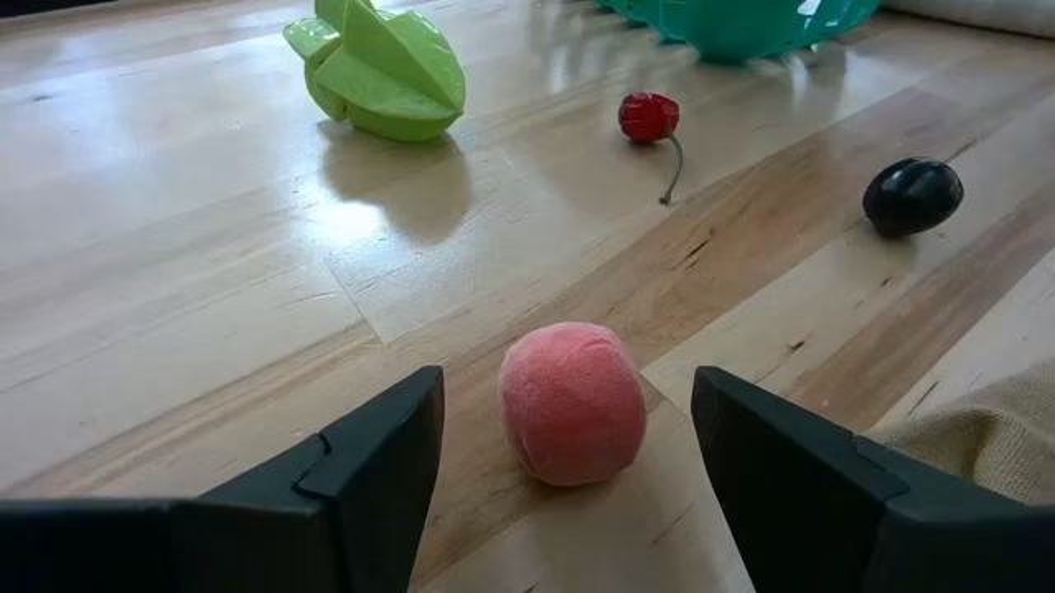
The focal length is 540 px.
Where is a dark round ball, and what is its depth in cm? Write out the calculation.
Pixel: (910, 196)
Edge pixels: (895, 162), (929, 230)
Size in pixels = sqrt((929 - 895)**2 + (230 - 162)**2) = 76 px
Physical size ~ 2.4 cm
Distance from the camera = focal length * physical size / size in pixels = 540 * 2.4 / 76 = 17.1 cm
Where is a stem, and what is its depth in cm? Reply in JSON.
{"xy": [678, 149], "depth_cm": 19.8}
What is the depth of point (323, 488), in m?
0.059
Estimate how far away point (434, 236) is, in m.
0.168
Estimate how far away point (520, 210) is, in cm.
17.9
